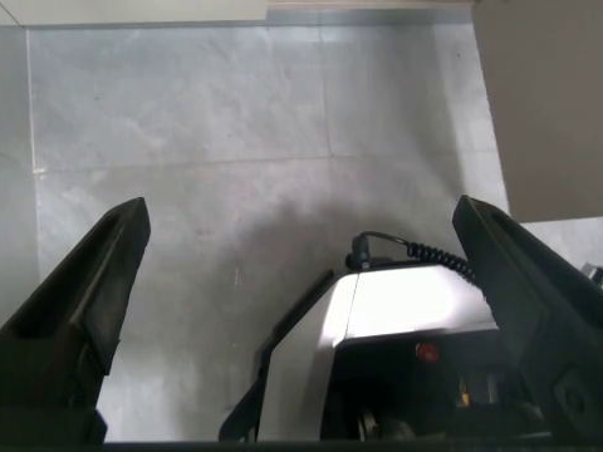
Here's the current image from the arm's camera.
> Could you estimate how far the point at column 361, row 359 is from the camera? Report lengths in cm.
55.8
> Could you estimate how far the point at column 494, row 44 is from the camera? Report lengths in cm.
72.7
> Could you estimate how far the point at column 248, row 283 is from the camera? Report lengths in cm.
79.5
> Could you estimate how far the point at column 176, row 349 is from the camera? Report lengths in cm.
77.1
